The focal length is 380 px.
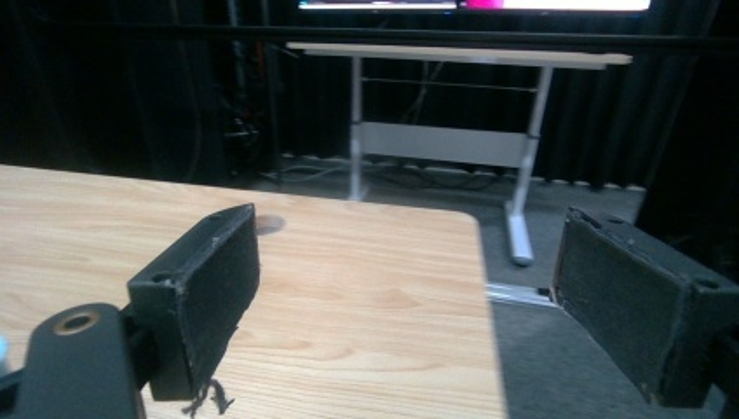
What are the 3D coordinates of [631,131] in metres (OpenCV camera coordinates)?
(1.401, -0.411, 2.004)

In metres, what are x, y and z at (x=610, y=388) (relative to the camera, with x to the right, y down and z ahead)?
(0.631, 0.467, 0.980)

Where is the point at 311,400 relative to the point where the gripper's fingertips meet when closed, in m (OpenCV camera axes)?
(-0.047, 0.118, 0.134)

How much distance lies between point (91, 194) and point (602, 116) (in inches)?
88.20

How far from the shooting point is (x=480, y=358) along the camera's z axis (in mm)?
281

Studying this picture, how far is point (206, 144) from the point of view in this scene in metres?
1.611

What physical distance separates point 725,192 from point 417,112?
1336 mm

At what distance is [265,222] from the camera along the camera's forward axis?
458 mm

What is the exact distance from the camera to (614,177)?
84.56 inches

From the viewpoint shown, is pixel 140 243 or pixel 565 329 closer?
pixel 140 243

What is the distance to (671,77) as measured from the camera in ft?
6.067

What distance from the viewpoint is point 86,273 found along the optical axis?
1.178 feet

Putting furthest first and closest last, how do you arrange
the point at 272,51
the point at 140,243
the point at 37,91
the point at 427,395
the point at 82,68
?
1. the point at 272,51
2. the point at 82,68
3. the point at 37,91
4. the point at 140,243
5. the point at 427,395

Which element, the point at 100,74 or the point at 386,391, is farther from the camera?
the point at 100,74

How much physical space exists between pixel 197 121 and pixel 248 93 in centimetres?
45.4

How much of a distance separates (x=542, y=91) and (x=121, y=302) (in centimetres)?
162.1

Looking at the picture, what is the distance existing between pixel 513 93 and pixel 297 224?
69.66 inches

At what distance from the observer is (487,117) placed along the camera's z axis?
197.8cm

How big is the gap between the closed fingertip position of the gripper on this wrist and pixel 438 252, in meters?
0.308

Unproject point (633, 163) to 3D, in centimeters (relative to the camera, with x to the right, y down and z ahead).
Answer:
(146.1, -25.3, 207.7)

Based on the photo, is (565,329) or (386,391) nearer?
(386,391)

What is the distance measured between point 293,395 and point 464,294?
175 mm

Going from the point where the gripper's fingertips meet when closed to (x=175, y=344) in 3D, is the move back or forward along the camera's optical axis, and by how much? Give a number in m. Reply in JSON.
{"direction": "back", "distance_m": 0.047}

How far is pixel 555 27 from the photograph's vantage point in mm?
1721

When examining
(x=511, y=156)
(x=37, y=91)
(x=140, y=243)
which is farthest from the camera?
(x=511, y=156)

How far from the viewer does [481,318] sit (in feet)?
1.051

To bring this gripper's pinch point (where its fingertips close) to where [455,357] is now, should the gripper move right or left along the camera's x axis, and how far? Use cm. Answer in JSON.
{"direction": "right", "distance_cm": 5.6}
